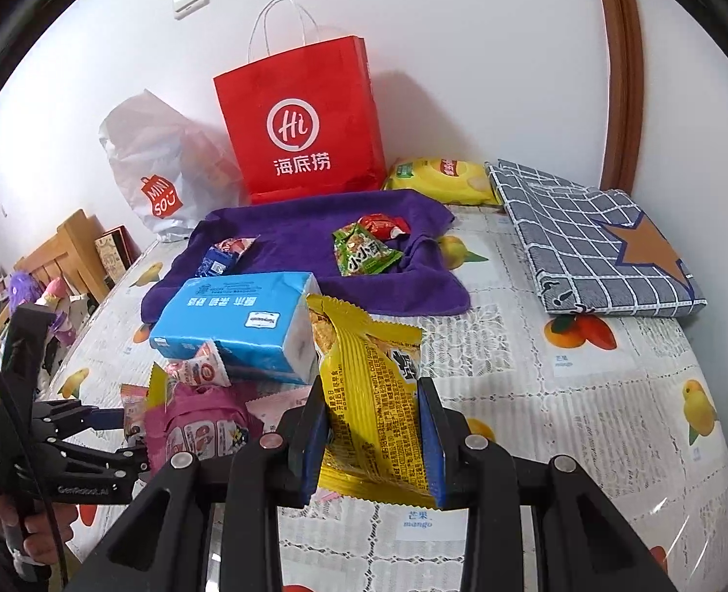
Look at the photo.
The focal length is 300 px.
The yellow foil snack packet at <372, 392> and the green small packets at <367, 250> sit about 9 inches from each other.
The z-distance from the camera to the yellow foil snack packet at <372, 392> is 4 inches.
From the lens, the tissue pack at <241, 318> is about 9 inches away.
